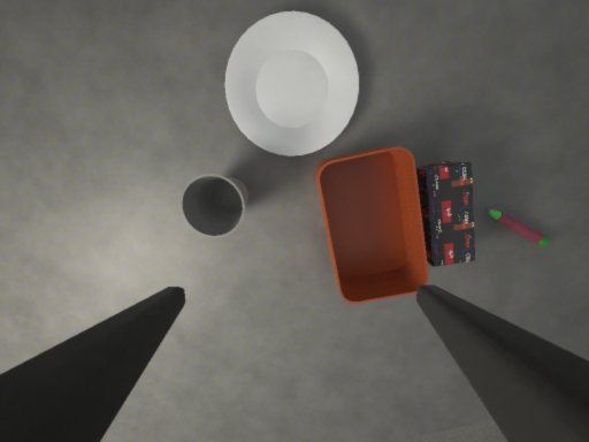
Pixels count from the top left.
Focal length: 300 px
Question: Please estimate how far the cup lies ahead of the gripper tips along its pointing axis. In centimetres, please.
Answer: Estimated 34.5 cm.

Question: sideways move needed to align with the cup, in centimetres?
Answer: 12.9 cm left, roughly.

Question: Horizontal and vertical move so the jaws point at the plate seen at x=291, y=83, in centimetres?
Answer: Correction is 1.1 cm left and 14.0 cm up.

